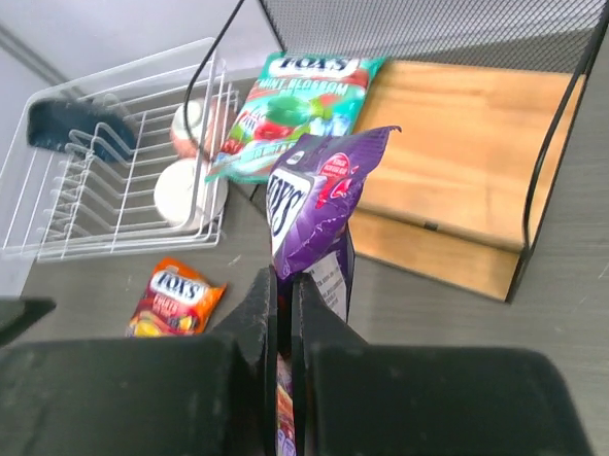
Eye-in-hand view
Query: What's the depth of point (213, 22) in this frame?
A) 908 millimetres B) 643 millimetres
Result: B)
Query: Where along the depth axis is point (334, 145), counting from the camera?
A) 84 millimetres B) 261 millimetres C) 48 millimetres D) 148 millimetres
Result: D)
Query: camera distance: point (518, 54) less than point (302, 344)?
A) No B) Yes
Result: A)
Query: Determine the distance from point (388, 147) to point (518, 54).
A) 323 millimetres B) 169 millimetres C) 88 millimetres
Result: A)
Query: Determine the additional camera distance of point (555, 247) over point (388, 147).
A) 55 millimetres B) 77 millimetres
Result: B)
Query: From where this photo was taken, how far away is point (433, 318)?
A) 445 millimetres B) 284 millimetres
Result: A)
Query: How far is point (213, 22) from point (334, 145)?
A) 599 millimetres B) 1240 millimetres C) 2566 millimetres
Result: A)
